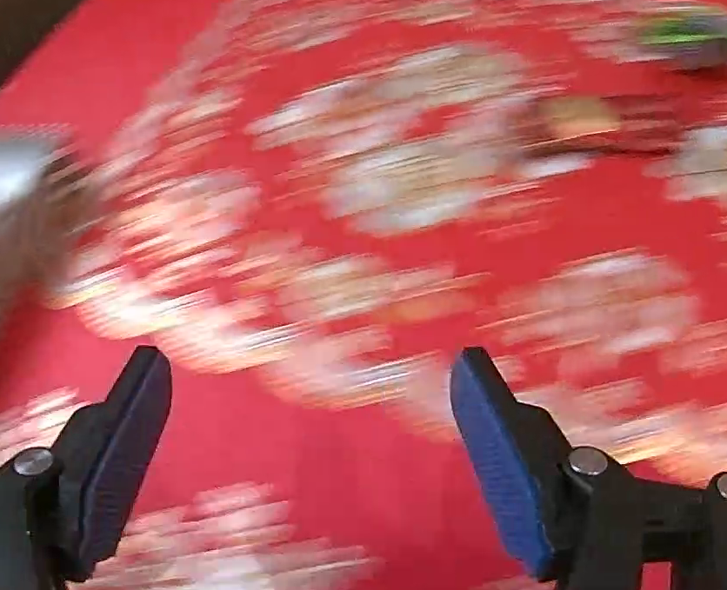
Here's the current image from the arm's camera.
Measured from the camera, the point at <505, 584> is 0.15 m away.
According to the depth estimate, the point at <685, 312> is 0.18 m from the camera.
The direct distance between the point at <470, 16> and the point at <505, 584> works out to 0.29 m.
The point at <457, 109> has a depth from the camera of 0.25 m.
